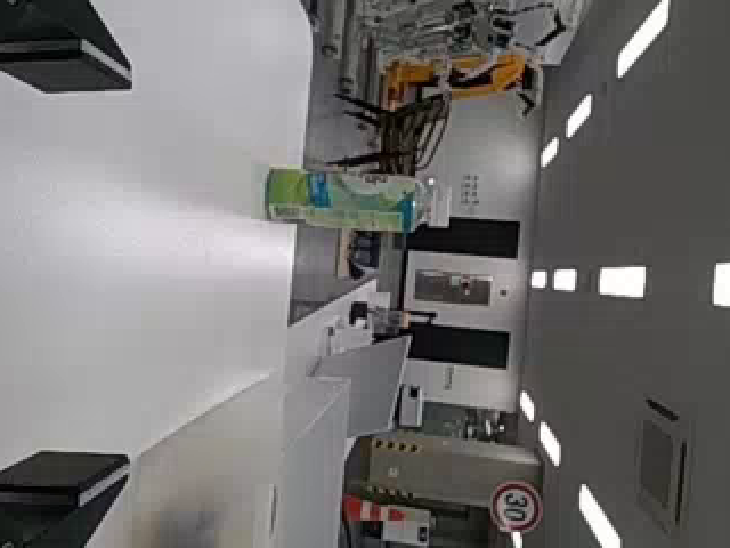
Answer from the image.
1. For my depth test, please say which of the surface at (411, 266) and the surface at (400, 163) is the farther object.
surface at (411, 266)
2. For this image, determine the depth of the surface at (423, 199). [centimeters] Leave out the unit.
49
3. The surface at (676, 425) vs the surface at (268, 498), which is nearer the lens?
surface at (268, 498)
4. If I drew a straight line from the surface at (676, 425) to the surface at (400, 163), how long would it be? [centimeters] Leave out the unit.
285
